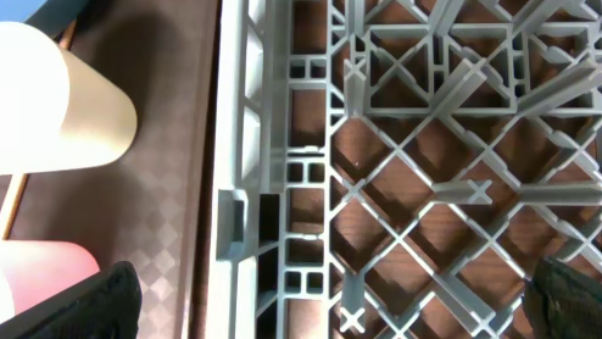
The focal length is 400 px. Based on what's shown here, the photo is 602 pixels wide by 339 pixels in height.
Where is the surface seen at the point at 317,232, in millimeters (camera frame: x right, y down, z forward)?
(11, 39, 250)

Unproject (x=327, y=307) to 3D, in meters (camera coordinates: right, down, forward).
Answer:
(0.016, 0.084, 0.244)

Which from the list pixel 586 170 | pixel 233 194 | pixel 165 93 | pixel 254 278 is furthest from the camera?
pixel 165 93

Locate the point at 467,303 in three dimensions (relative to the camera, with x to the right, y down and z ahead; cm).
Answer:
(7.7, 6.2, 18.1)

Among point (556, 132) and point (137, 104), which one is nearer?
point (556, 132)

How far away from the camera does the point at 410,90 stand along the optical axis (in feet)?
0.831

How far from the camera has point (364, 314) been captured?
25.4cm

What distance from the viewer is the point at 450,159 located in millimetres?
253

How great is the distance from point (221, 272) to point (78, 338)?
89mm

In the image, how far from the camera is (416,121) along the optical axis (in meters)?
0.252

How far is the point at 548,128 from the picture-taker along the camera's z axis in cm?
23.0

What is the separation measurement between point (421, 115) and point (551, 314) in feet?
0.562

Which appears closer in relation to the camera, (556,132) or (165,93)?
(556,132)

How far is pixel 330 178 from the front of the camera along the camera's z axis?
0.849 feet

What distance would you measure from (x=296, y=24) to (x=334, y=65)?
1.63 inches

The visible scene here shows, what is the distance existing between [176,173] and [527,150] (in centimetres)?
23.3

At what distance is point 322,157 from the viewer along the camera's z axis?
9.79 inches

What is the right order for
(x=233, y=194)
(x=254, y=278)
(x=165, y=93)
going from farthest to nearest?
(x=165, y=93), (x=254, y=278), (x=233, y=194)

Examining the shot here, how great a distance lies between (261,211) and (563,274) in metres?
0.189

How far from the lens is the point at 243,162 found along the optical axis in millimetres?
189

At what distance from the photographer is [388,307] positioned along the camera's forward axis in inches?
9.95

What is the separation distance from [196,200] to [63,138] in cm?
9.1

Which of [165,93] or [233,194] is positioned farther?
[165,93]
